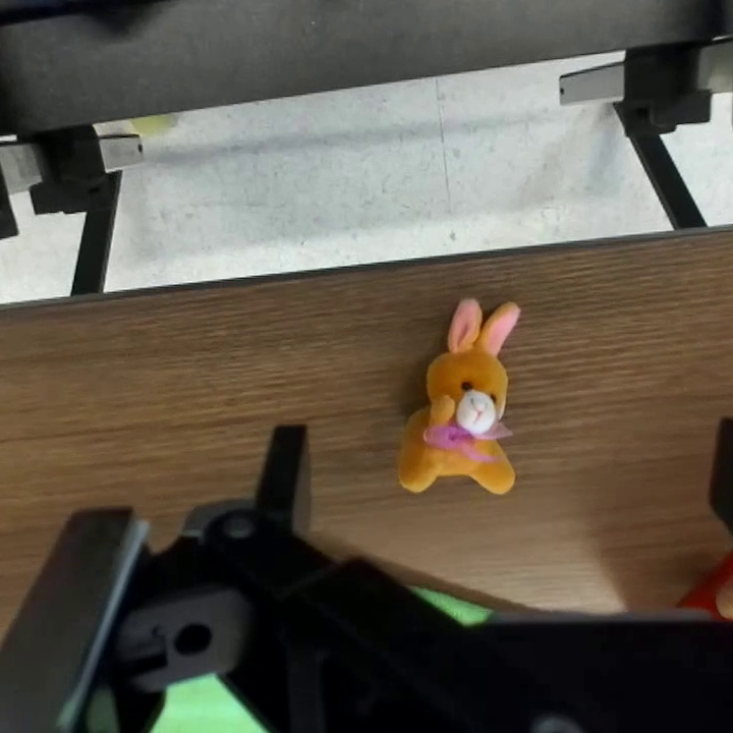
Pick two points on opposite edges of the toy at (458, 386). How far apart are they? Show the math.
Real size ≈ 7.2 cm
Endpoints: (456, 475), (461, 302)
Apparent size = √((461 - 456)² + (475 - 302)²) = 173 px
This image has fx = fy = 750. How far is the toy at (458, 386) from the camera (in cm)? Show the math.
Depth = focal length · real size / apparent size = 750 · 7.2 / 173 = 31.2 cm
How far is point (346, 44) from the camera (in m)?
0.304
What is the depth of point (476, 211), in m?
1.016
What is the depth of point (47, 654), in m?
0.087
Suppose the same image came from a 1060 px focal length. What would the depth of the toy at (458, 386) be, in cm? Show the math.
Depth = focal length · real size / apparent size = 1060 · 7.2 / 173 = 44.1 cm
